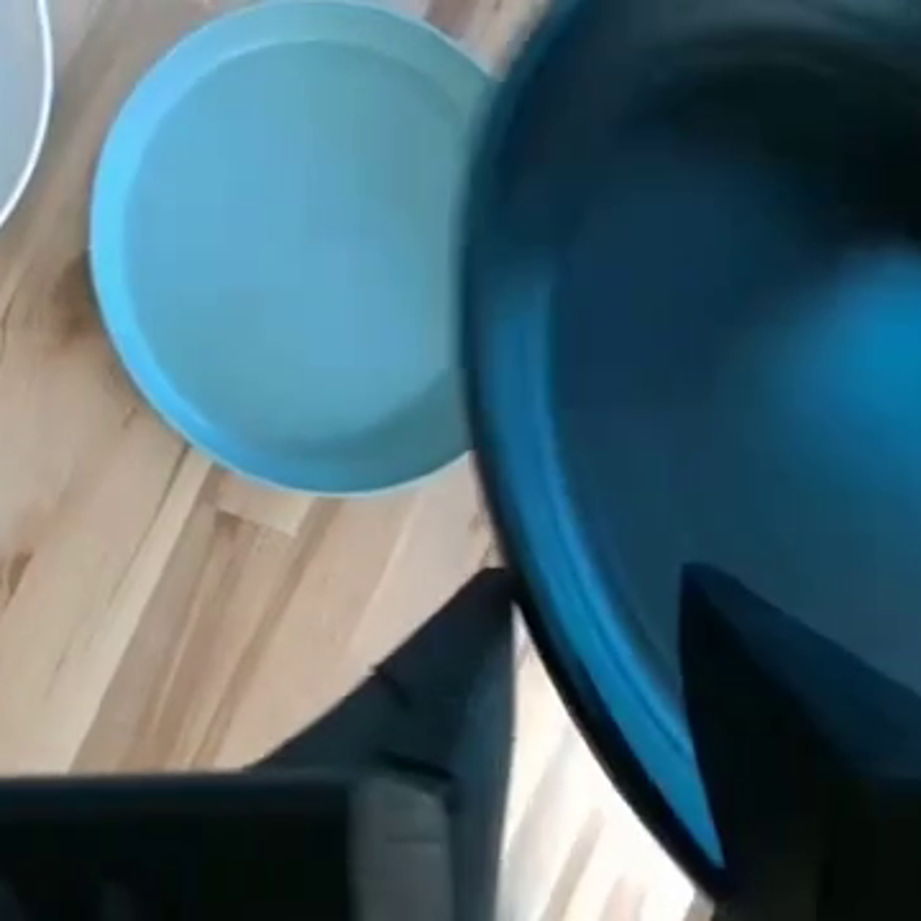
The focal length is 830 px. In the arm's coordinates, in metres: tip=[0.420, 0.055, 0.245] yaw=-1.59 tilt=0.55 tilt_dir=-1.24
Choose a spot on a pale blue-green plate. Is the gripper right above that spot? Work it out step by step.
Pale blue-green plate: at (280, 180)
Going straight down, the gripper lands at: (602, 601)
Error right in the image ~ 0.022 m (as if seen from straight overhead; perspective puts the point's pixel left of the landing spot)
Error up in the image ~ 0.087 m
Image right, in the arm's axes = (cos(yaw), sin(yaw)) = (cos(-1.59), sin(-1.59)) = (-0.019, -1.000)
Image up, in the arm's axes = (-sin(yaw), cos(yaw)) = (1.000, -0.019)
Move = error right * image right + error up * image up = 0.022 * (-0.019, -1.000) + 0.087 * (1.000, -0.019) = (0.087, -0.024) m
Goal = tip + move = (0.420, 0.055) + (0.087, -0.024) = (0.507, 0.031) m
Length of the move = sqrt(0.087**2 + (-0.024)**2) = 0.090 m
Lined up (within 0.02 m)? 0.090 >= 0.02, so no
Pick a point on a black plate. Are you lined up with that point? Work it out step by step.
Black plate: at (886, 369)
Going straight down, the gripper lands at: (602, 601)
Error right in the image ~ 0.083 m
Error up in the image ~ 0.027 m
Image right, in the arm's axes = (cos(yaw), sin(yaw)) = (cos(-1.59), sin(-1.59)) = (-0.019, -1.000)
Image up, in the arm's axes = (-sin(yaw), cos(yaw)) = (1.000, -0.019)
Move = error right * image right + error up * image up = 0.083 * (-0.019, -1.000) + 0.027 * (1.000, -0.019) = (0.025, -0.084) m
Goal = tip + move = (0.420, 0.055) + (0.025, -0.084) = (0.445, -0.029) m
Length of the move = sqrt(0.025**2 + (-0.084)**2) = 0.088 m
Lined up (within 0.02 m)? 0.088 >= 0.02, so no
